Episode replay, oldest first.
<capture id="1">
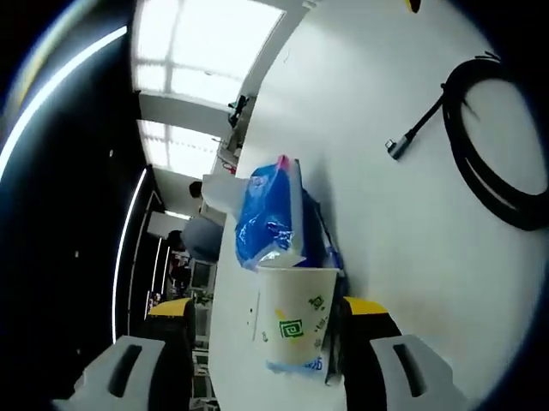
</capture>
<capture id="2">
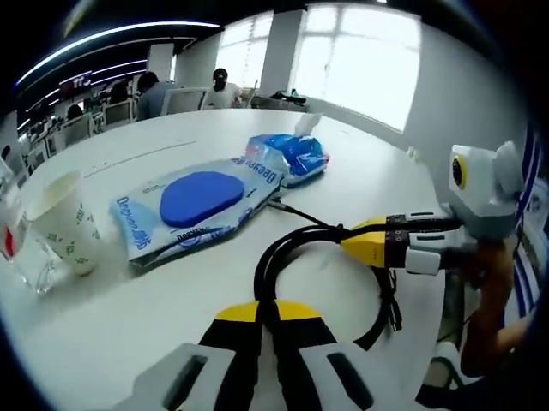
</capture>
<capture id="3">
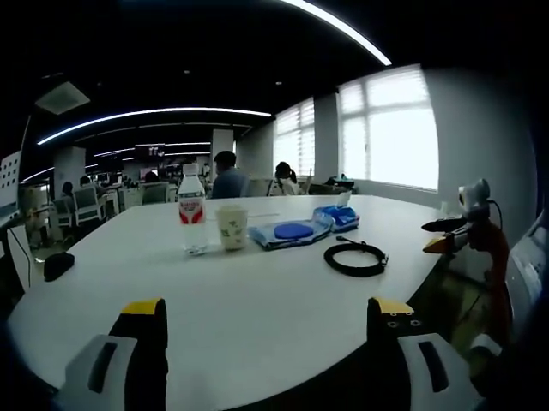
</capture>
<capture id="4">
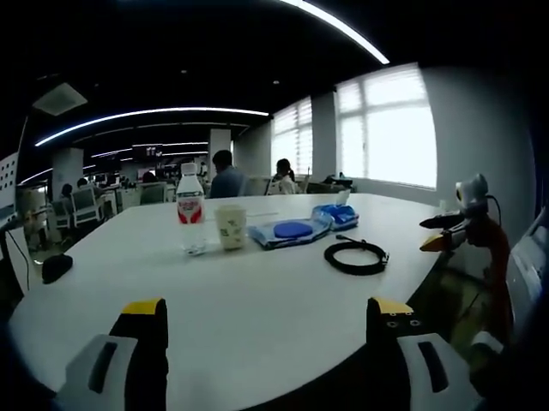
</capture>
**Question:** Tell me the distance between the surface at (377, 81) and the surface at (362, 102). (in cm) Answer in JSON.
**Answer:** {"result_cm": 46}

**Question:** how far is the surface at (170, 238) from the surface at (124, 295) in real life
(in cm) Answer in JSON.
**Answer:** {"result_cm": 26}

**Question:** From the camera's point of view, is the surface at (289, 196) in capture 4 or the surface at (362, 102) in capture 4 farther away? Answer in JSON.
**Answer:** {"result": "surface at (362, 102) in capture 4"}

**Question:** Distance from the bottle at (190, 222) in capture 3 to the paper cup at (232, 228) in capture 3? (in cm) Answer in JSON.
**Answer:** {"result_cm": 8}

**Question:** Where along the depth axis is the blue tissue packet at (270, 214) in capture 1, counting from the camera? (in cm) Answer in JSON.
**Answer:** {"result_cm": 18}

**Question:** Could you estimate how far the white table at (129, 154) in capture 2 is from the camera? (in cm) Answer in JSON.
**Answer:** {"result_cm": 32}

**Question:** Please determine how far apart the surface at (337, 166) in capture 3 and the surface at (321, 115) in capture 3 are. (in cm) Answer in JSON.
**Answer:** {"result_cm": 117}

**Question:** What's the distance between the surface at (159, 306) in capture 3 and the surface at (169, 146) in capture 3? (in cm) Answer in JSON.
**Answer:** {"result_cm": 630}

